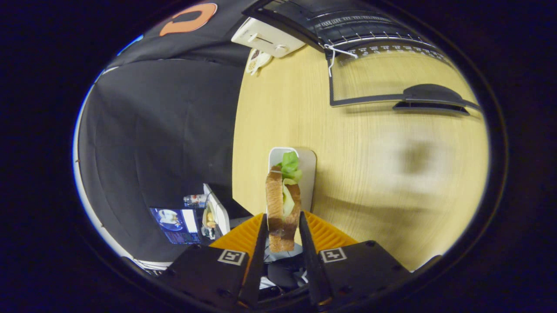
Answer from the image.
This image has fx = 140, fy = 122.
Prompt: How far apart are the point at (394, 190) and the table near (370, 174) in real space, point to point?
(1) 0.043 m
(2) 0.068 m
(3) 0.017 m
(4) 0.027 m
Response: (1) 0.043 m

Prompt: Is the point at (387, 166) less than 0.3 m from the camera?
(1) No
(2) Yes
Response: (2) Yes

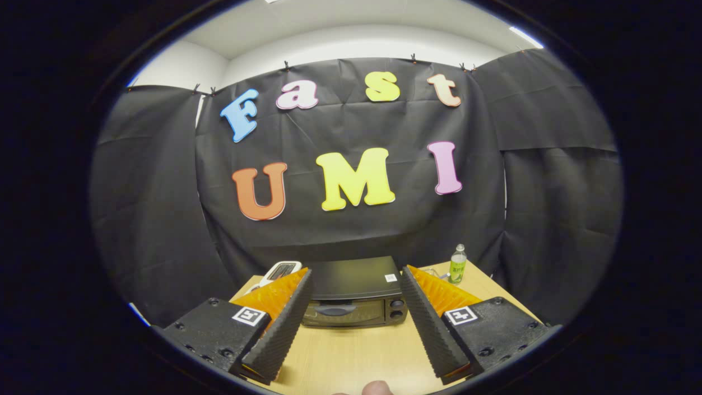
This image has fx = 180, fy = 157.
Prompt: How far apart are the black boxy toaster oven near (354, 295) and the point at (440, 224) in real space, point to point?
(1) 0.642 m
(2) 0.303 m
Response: (1) 0.642 m

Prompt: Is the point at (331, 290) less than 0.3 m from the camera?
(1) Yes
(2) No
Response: (2) No

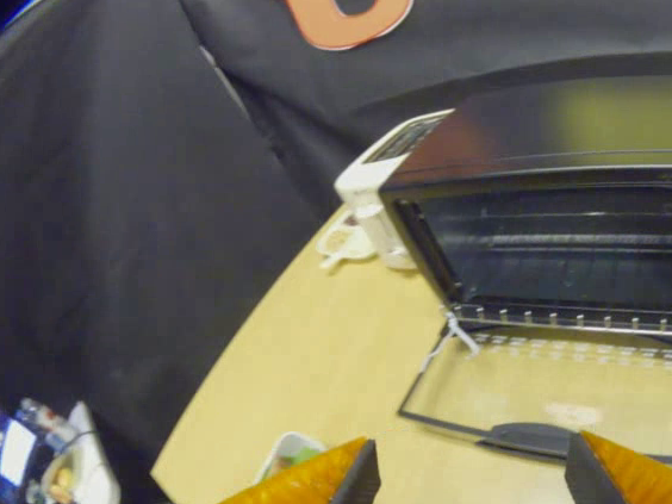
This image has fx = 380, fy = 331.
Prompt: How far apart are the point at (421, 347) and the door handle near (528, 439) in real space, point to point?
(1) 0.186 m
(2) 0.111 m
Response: (1) 0.186 m

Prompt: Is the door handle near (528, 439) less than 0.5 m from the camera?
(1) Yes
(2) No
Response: (1) Yes

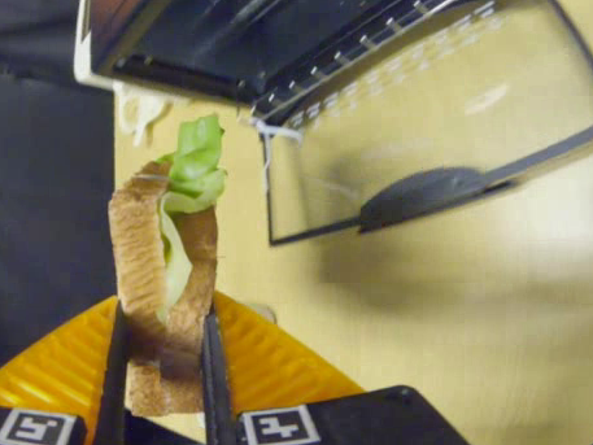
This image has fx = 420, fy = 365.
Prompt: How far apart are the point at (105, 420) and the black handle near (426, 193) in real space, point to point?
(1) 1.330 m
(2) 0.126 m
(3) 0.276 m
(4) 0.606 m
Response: (3) 0.276 m

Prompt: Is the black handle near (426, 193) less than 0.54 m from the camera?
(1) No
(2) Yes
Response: (2) Yes

